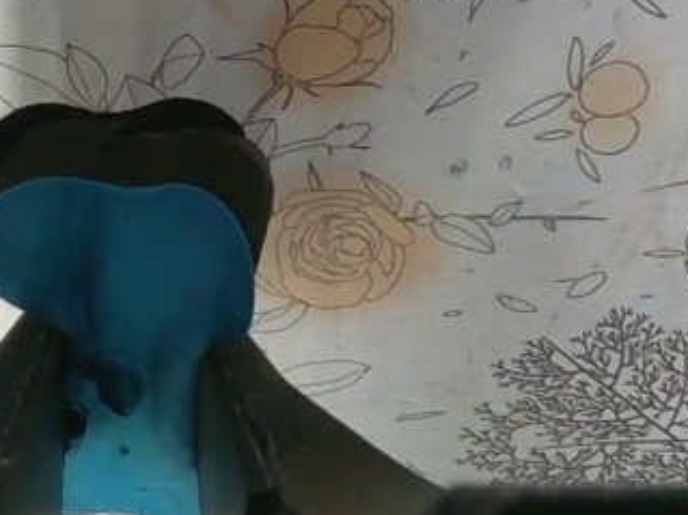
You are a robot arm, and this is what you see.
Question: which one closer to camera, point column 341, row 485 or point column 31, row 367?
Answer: point column 341, row 485

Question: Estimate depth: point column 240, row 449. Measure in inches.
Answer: 3.6 inches

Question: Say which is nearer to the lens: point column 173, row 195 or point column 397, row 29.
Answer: point column 173, row 195

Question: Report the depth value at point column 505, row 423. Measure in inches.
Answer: 7.7 inches

